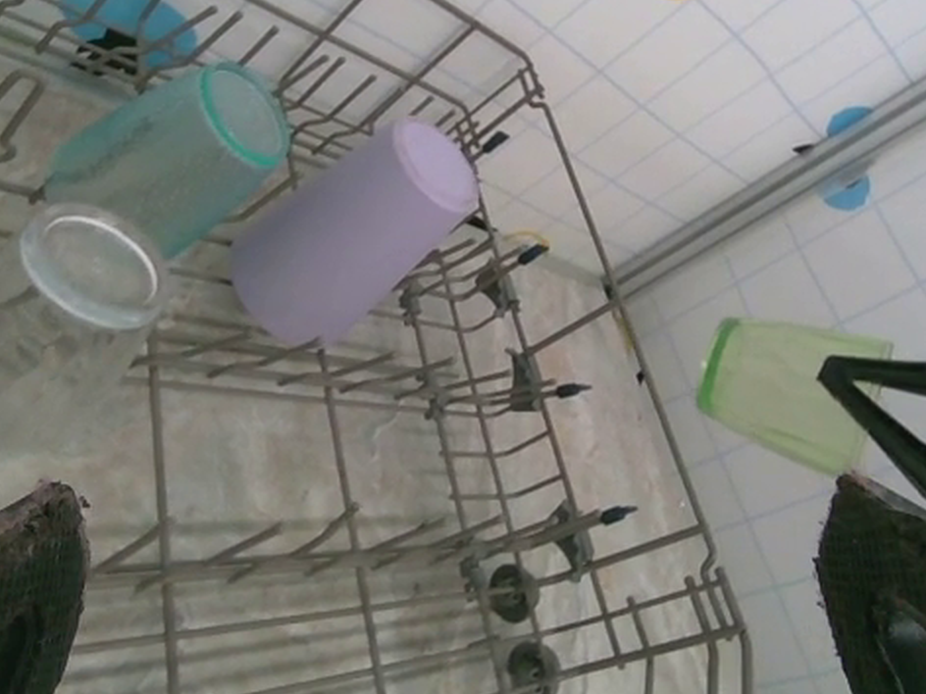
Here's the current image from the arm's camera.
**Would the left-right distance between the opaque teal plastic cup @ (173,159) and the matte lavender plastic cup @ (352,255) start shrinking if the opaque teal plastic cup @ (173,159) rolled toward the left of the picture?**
no

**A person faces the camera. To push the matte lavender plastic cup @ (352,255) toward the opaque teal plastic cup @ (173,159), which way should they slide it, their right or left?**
right

